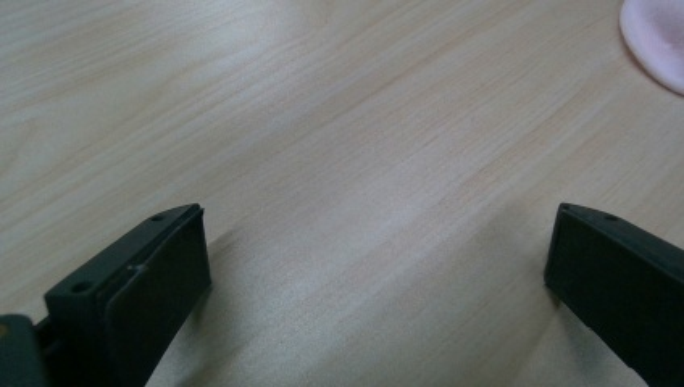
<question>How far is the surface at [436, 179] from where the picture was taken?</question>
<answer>~11.6 cm</answer>
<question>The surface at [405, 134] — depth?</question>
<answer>~12.2 cm</answer>
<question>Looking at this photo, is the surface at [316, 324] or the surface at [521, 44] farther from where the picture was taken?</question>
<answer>The surface at [521, 44]</answer>
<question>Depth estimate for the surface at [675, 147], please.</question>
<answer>~12.4 cm</answer>
